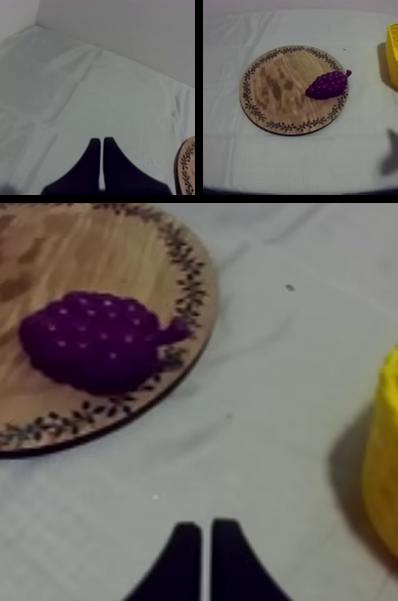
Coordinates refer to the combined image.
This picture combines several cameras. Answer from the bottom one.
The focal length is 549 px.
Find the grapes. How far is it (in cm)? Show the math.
Location: (93, 339)
Endpoints: (83, 391), (117, 295)
Size in pixels = √((117 - 83)² + (391 - 295)²) = 102 px
True size ≈ 6.4 cm
Distance = focal length × true size / size in pixels = 549 × 6.4 / 102 = 34.4 cm
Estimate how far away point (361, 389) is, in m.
0.391
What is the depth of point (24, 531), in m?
0.295
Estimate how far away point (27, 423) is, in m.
0.327
